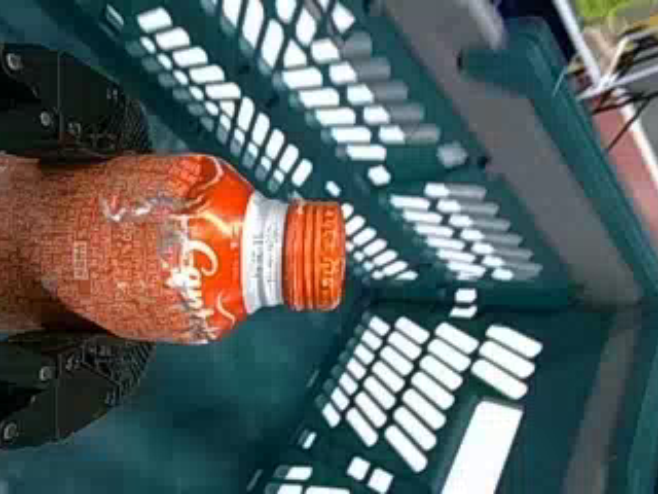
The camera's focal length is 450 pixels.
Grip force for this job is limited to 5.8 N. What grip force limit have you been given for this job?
My grip force limit is 5.8 N.

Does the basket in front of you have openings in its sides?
Yes, its sides are full of openings.

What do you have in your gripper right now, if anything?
I'm holding a bottle on its side between my black fingers.

Depth estimate for the bottle seen at (155, 248), please. (in meters) Answer in JSON.
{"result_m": 0.130}

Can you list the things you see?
Bottle, green plastic basket, black gripper fingers

